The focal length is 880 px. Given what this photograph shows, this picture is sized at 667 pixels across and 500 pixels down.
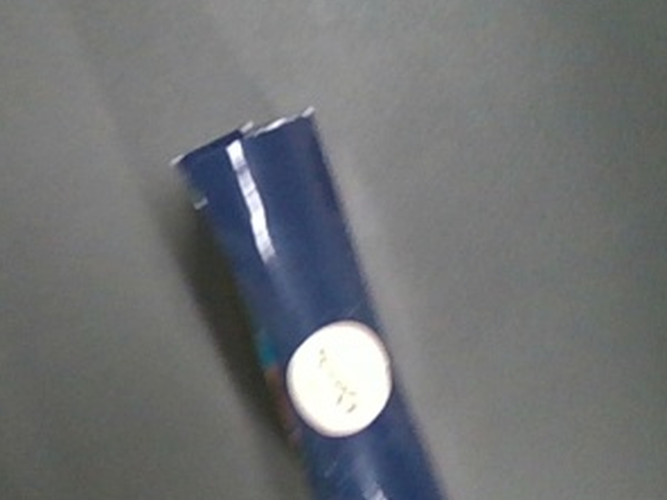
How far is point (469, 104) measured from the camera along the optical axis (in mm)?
335

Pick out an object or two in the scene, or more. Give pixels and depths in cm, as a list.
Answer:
- box (318, 361): 26.2 cm

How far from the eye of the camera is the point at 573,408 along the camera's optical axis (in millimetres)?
353

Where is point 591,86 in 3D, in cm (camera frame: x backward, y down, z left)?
(-34.6, -5.9, -9.2)

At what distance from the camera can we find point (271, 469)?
0.334 meters

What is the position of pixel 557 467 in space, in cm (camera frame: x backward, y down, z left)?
(-35.3, 8.5, -8.6)

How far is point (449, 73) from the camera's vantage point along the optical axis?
0.332m

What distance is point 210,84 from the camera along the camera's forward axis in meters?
0.311

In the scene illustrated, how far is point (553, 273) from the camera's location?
0.347 metres

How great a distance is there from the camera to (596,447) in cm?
35.6

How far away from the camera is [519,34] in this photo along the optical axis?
0.339m
